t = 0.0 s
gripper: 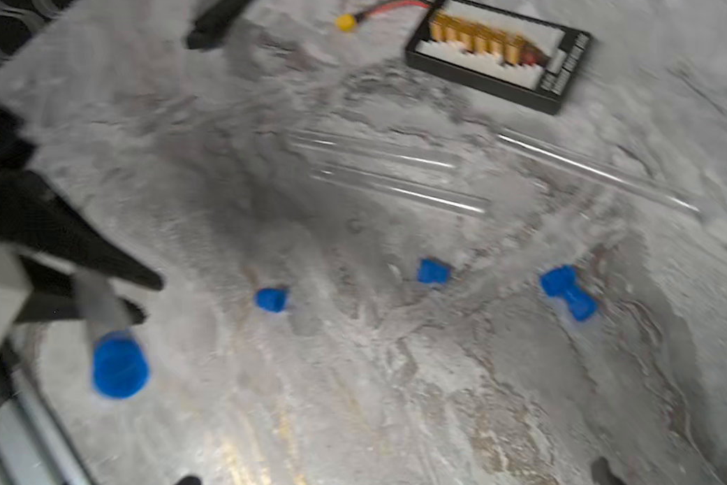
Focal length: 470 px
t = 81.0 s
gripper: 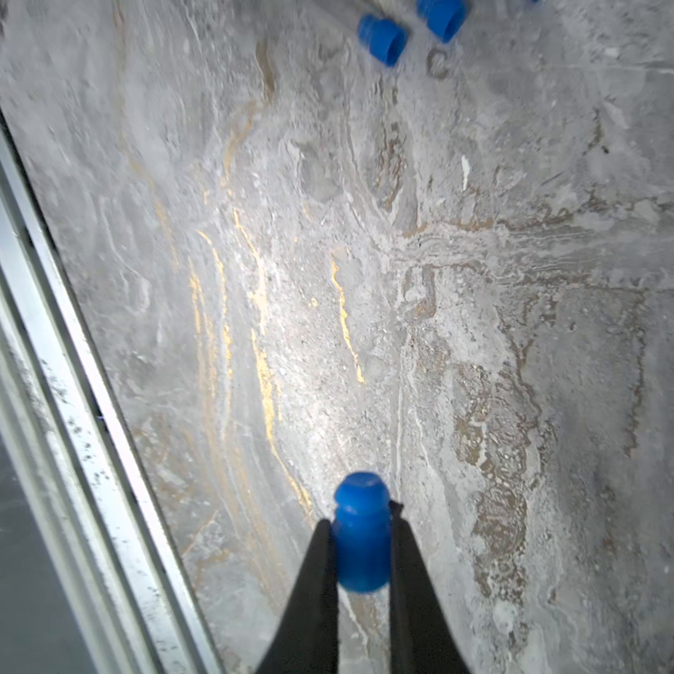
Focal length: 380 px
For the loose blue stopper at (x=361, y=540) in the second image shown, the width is 13 millimetres.
